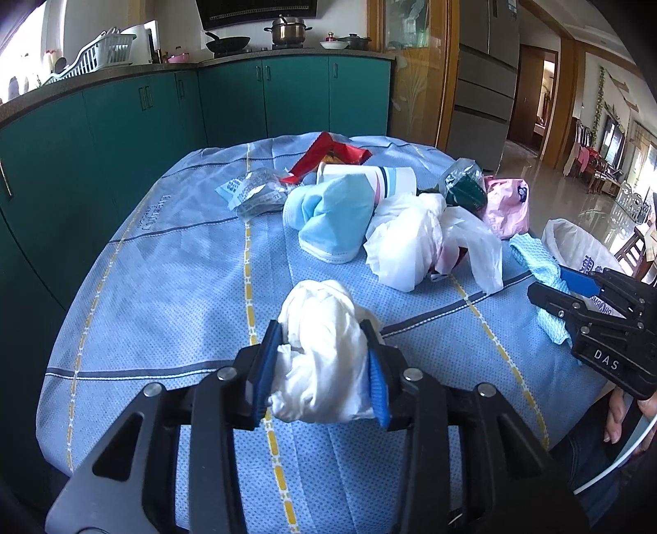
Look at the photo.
- Image-space vertical direction needed to move the paper cup at pixel 389,182 onto the white tissue at pixel 320,375: up or down? Format: JSON
- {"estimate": "down"}
- To drag the red packet at pixel 350,154 across to the white tissue at pixel 320,375, does it go up or down in the image? Format: JSON
- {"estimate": "down"}
- From the paper cup at pixel 389,182, in which camera directions and by how much does the light blue cloth at pixel 331,214 lie? Left/right, up/down, forward/back please. (Unit: inches) Count right and down and forward as positive. Format: JSON
- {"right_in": -2.0, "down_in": 1.4, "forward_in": -1.3}
- Does moving the white tissue at pixel 320,375 to where the red packet at pixel 350,154 is mean moving it farther from the camera or closer to the camera? Format: JSON
- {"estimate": "farther"}
- Estimate the width of the light blue cloth at pixel 331,214: is it above 4 inches? Format: JSON
- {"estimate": false}
